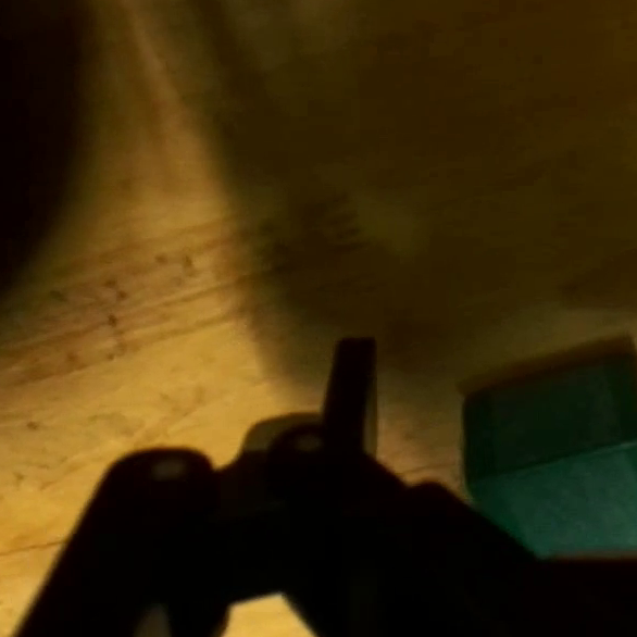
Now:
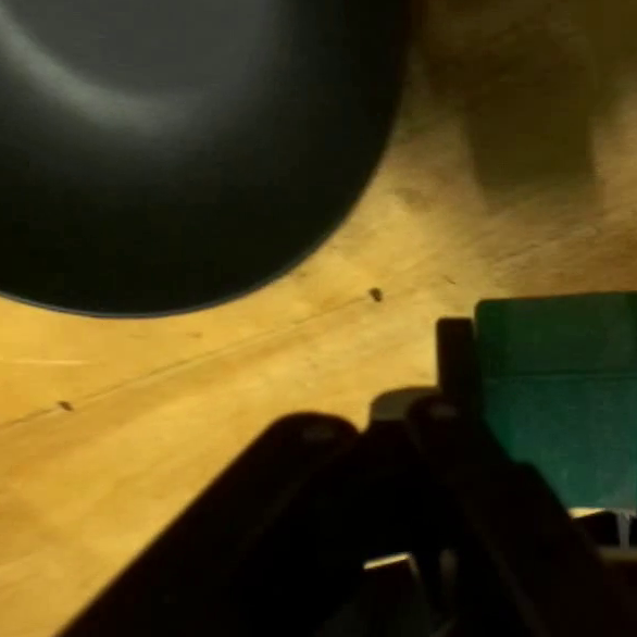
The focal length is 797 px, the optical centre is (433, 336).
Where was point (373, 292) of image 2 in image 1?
hidden
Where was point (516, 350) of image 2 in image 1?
moved
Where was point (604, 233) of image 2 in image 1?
hidden
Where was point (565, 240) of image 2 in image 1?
hidden
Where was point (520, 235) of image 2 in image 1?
hidden
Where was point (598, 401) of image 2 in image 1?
moved
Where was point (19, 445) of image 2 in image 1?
out of view
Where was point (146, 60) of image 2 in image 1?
out of view
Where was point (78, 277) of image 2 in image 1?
out of view
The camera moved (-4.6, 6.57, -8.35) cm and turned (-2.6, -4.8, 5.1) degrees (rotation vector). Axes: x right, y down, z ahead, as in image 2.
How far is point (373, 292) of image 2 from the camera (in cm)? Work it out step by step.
Same point in image 1: hidden, so can't triangulate
Depth by eye ≈ 30.0 cm
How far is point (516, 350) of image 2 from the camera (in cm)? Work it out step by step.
Same point in image 1: it moved, so can't triangulate
Depth by eye ≈ 15.9 cm
